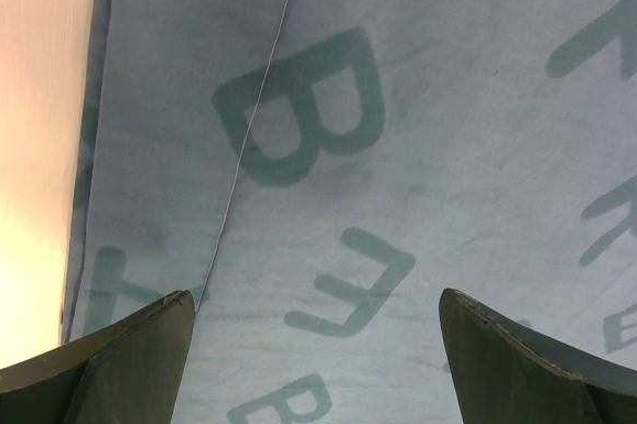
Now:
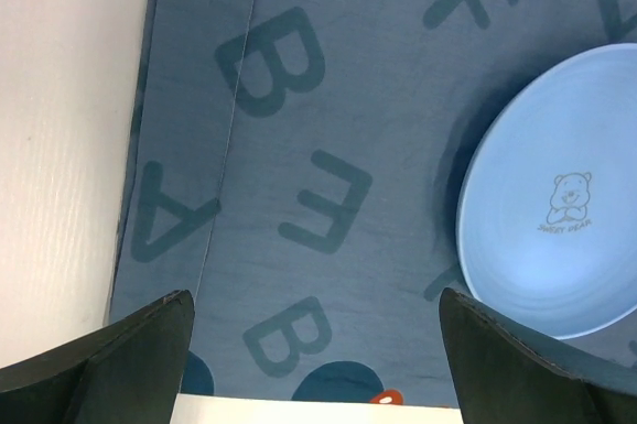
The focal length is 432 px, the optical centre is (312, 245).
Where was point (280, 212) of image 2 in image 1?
[289, 298]
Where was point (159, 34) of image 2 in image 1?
[116, 61]
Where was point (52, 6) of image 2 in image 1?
out of view
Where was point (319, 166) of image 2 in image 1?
[349, 248]
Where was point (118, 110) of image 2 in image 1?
[51, 172]
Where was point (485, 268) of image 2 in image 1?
hidden
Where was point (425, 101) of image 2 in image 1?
[512, 172]
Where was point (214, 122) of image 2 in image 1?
[205, 194]
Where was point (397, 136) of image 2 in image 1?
[461, 213]
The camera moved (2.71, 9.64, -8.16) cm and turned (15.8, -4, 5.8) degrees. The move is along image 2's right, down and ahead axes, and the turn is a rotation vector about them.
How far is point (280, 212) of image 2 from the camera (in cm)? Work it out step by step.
Same point in image 1: (289, 298)
Lens distortion: small
Corrected for the turn = (289, 298) rotated by (-15.8, 4, -5.8) degrees = (331, 427)
Shift in y = 427 - 212 = 215 px
Pixels from centre = 427 - 245 = 182 px
Depth = (focal length * move down - pixels from centre * move ahead) / shift = (432 * 9.64 - 182 * (-8.16)) / 215 = (4164.48 - (-1485.12)) / 215 = 5649.6 / 215 = 26.3 cm
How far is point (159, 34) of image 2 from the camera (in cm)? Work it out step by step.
Same point in image 1: (116, 61)
Lens distortion: small
Corrected for the turn = (116, 61) rotated by (-15.8, 4, -5.8) degrees = (153, 210)
Shift in y = 210 - 34 = 176 px
Pixels from centre = 210 - 245 = -35 px
Depth = (focal length * move down - pixels from centre * move ahead) / shift = (432 * 9.64 - (-35) * (-8.16)) / 176 = (4164.48 - 285.6) / 176 = 3878.88 / 176 = 22.0 cm
